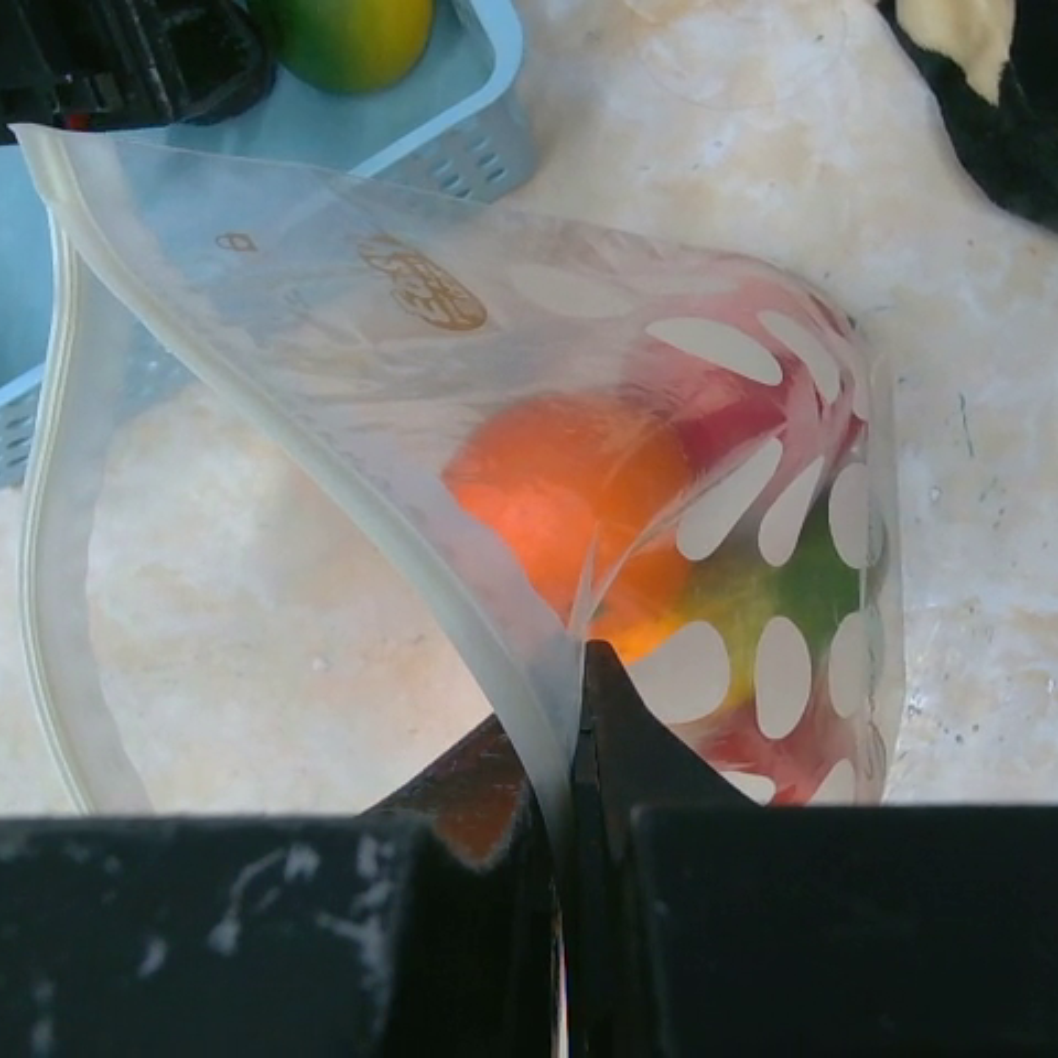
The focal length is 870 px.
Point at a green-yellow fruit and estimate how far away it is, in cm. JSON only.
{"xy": [347, 45], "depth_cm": 29.8}
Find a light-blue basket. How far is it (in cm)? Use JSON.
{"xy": [450, 133], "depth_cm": 26.0}
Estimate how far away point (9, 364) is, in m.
0.366
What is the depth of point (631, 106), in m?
0.337
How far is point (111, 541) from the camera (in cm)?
36.5
